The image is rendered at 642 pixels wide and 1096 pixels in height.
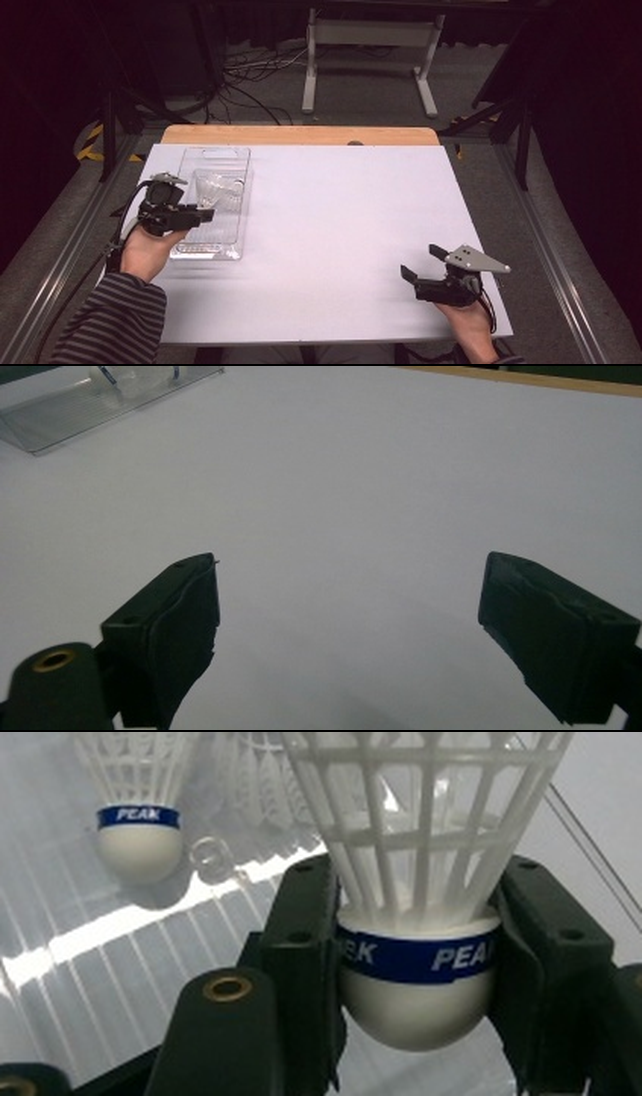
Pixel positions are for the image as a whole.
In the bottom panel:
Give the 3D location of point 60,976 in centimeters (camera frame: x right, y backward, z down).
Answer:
(-8.4, -18.9, 2.1)

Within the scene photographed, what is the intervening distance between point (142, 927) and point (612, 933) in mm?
179

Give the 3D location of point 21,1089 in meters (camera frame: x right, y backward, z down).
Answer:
(-0.032, -0.063, 0.019)

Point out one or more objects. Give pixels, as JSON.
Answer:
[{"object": "white shuttlecock", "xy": [424, 807]}]

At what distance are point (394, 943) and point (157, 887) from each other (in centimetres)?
13.9

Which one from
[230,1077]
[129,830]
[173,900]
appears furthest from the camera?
[173,900]

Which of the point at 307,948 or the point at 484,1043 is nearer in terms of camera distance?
the point at 307,948

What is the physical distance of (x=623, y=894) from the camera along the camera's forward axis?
22.2cm

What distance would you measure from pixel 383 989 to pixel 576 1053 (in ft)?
0.100

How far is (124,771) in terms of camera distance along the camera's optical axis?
180 millimetres

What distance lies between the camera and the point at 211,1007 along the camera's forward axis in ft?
0.240

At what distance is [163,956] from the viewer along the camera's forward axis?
0.195 m

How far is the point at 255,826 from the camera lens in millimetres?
211

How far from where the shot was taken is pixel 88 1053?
0.594 feet

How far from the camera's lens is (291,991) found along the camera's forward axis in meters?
0.081

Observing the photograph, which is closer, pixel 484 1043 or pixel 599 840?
pixel 484 1043

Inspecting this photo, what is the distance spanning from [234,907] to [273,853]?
0.085ft

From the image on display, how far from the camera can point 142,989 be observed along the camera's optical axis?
0.623 feet
